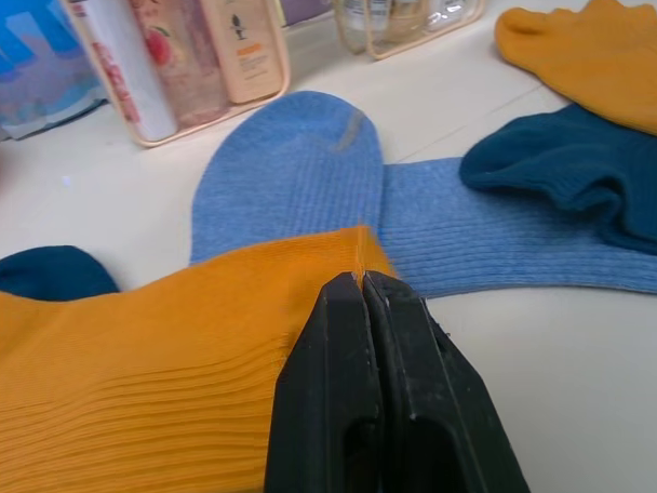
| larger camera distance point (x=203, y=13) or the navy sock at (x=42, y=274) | Point (x=203, y=13) |
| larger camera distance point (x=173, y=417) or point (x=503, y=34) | Point (x=503, y=34) |
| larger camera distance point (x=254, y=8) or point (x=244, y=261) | Point (x=254, y=8) |
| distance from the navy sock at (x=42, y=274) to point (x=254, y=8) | 20 centimetres |
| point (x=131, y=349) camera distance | 13 centimetres |
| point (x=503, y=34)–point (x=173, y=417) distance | 29 centimetres |
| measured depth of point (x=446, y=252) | 15 centimetres |
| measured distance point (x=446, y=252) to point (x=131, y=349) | 11 centimetres |
